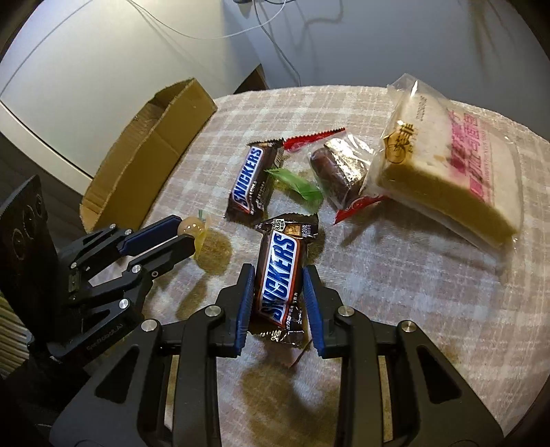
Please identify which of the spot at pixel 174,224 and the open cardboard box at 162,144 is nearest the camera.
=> The spot at pixel 174,224 is nearer.
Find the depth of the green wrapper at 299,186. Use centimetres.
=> Roughly 15.3 centimetres from the viewpoint.
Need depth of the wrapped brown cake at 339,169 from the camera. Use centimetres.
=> Close to 12.4 centimetres.
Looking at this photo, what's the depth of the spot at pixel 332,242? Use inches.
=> I'd say 5.5 inches.
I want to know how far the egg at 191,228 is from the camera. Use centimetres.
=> Approximately 15.2 centimetres.
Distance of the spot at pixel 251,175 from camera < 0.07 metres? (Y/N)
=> N
